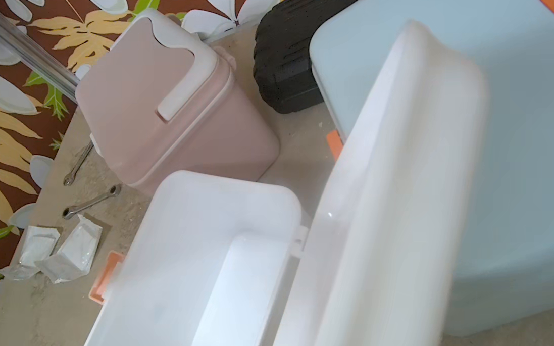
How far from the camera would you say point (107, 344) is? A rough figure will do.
10 inches

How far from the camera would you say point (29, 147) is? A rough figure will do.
30 inches

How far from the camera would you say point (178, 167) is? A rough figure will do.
14 inches

